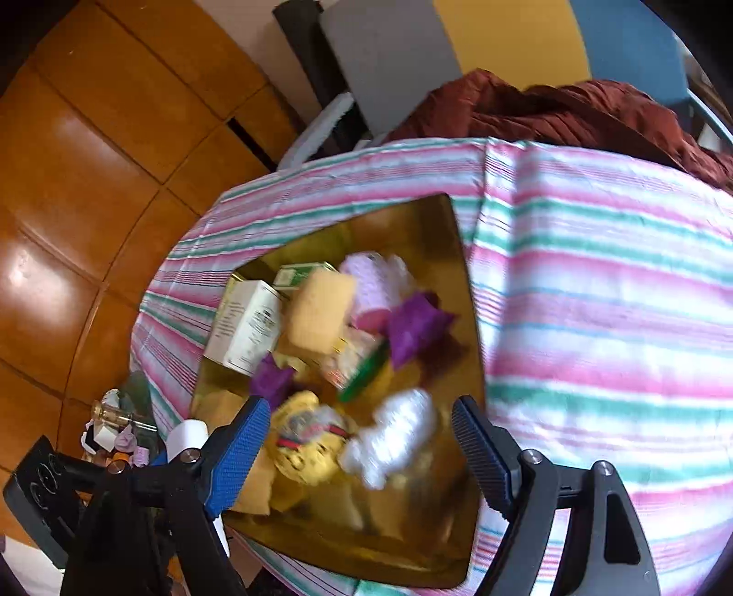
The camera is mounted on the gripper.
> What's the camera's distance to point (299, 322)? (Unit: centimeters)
roughly 20.5 centimeters
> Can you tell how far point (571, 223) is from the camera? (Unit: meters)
roughly 0.194 meters
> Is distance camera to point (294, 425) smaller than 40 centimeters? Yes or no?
yes
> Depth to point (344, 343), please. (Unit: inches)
roughly 9.0 inches
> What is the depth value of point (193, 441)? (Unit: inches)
roughly 6.0 inches
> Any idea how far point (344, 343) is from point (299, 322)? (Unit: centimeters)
roughly 4.4 centimeters
